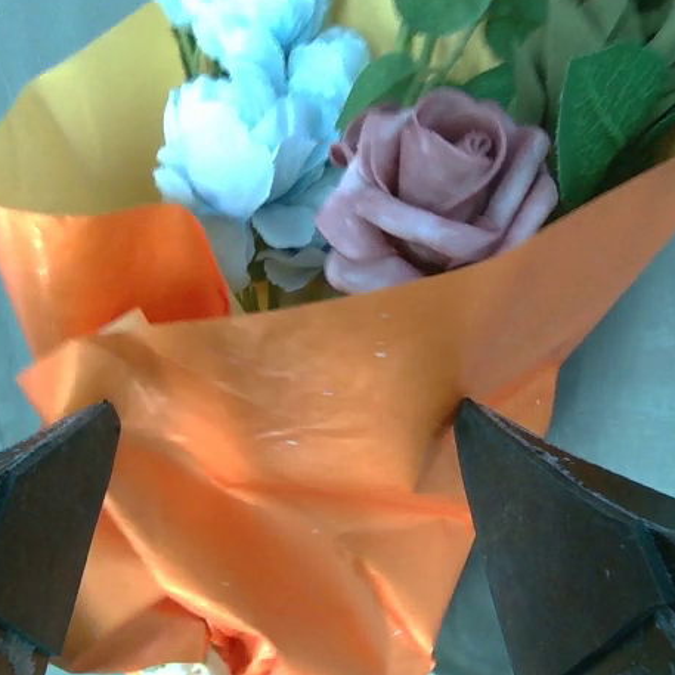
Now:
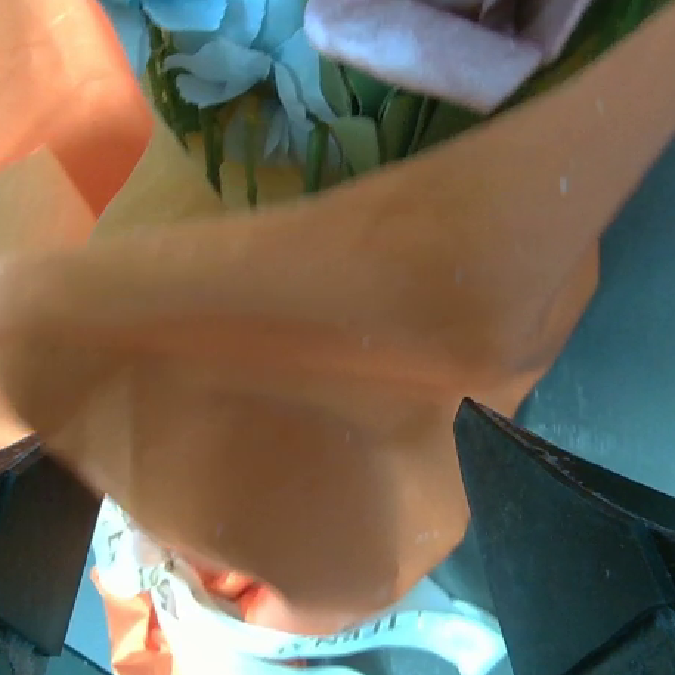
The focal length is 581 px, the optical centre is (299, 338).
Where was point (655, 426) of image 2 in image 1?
hidden
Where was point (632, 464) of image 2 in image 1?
hidden
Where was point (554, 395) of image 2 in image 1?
hidden
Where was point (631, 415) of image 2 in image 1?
hidden
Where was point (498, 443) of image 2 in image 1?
on the gripper
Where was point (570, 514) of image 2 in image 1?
on the gripper
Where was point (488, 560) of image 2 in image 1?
on the gripper
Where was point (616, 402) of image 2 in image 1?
hidden
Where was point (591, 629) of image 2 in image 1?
on the gripper
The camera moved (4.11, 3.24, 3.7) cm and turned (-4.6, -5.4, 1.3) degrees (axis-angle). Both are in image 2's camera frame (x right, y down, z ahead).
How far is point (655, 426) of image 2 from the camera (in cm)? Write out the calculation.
Match in image 1: hidden, so can't triangulate
Estimated depth ≈ 15.7 cm
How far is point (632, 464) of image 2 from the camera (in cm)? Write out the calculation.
Match in image 1: hidden, so can't triangulate
Estimated depth ≈ 16.3 cm
